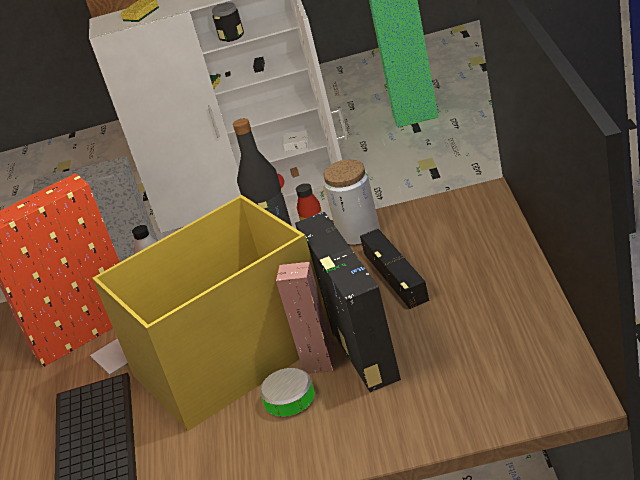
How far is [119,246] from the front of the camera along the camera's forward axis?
11.340 feet

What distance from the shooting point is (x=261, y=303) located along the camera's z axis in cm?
175.8

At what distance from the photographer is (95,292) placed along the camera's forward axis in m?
1.995

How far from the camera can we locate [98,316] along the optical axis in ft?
6.621

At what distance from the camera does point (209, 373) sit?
1.747m

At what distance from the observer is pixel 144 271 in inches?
72.46

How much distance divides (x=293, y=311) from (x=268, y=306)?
0.050 meters

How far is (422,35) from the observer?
3813 mm

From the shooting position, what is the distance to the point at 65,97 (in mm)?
4499

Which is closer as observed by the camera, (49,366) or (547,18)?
(49,366)

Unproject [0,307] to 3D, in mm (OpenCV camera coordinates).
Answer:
(-644, 136, 2190)

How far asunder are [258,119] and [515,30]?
201.2 centimetres

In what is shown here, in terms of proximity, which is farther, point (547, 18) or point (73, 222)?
point (547, 18)

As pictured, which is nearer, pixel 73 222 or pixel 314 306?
pixel 314 306

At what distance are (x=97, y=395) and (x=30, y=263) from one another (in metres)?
0.260

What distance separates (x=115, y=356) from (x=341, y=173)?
53.4cm

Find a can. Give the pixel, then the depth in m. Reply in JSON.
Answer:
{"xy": [287, 392], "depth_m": 1.736}

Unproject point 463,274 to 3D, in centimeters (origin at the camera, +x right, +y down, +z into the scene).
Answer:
(25.7, 6.2, 194.5)
